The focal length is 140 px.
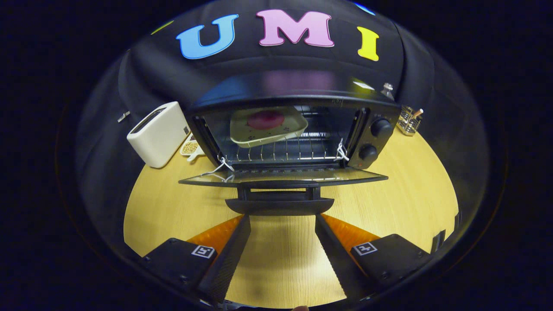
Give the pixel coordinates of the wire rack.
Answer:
(281, 152)

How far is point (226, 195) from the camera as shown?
10.60 inches

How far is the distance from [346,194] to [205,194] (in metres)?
0.297

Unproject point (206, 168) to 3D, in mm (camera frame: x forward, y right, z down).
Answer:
(324, -188, 22)

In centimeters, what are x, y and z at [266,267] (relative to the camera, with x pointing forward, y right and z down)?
(16.9, -2.3, 20.1)

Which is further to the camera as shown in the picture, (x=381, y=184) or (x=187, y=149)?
(x=187, y=149)

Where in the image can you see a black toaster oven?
(298, 93)

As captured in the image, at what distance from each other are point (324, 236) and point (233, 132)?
0.263m

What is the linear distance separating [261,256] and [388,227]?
0.813 feet

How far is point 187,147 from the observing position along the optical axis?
37.2 centimetres

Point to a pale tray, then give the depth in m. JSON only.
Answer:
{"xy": [268, 125], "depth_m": 0.290}

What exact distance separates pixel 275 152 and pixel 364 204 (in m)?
0.220

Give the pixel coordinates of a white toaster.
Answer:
(157,132)

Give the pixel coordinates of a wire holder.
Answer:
(409, 121)

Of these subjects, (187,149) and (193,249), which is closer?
(193,249)

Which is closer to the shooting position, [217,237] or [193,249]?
[193,249]

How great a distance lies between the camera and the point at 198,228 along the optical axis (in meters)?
0.219

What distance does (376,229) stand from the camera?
0.191 m

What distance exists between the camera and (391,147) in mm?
327

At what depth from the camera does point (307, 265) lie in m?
0.167

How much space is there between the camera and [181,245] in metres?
0.061

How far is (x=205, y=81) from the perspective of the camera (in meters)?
0.546
